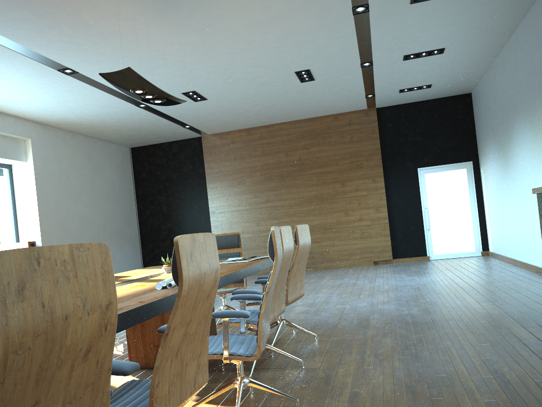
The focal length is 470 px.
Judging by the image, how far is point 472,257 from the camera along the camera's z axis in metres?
10.6

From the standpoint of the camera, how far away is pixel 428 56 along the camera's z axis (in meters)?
7.90

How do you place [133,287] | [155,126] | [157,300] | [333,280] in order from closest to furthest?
1. [157,300]
2. [133,287]
3. [333,280]
4. [155,126]

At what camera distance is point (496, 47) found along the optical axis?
7.80 metres

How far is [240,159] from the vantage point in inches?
468

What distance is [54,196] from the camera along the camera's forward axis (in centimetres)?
957

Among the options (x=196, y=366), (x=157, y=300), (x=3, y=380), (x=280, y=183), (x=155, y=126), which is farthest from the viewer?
(x=280, y=183)

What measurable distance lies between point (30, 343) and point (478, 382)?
2.79 m

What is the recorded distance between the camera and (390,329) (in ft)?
15.1

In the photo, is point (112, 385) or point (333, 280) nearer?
point (112, 385)

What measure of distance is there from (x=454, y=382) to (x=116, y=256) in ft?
32.3

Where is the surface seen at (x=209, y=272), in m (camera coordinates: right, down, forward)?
(-0.27, 0.20, 2.05)

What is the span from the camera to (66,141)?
10.1 meters

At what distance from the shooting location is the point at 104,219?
11178 mm

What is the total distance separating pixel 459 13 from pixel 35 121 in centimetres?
774

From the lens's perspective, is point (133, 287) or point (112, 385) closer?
point (133, 287)

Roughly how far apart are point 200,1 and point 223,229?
7274 mm

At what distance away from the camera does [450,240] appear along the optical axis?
1085cm

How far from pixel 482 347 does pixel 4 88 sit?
7.46 m

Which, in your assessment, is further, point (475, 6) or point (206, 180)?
point (206, 180)

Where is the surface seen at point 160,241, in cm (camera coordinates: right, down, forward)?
(-297, 45, 1254)

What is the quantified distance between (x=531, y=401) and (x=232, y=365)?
2.24 metres

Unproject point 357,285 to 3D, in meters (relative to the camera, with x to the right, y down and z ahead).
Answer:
(1.46, 1.03, 7.97)
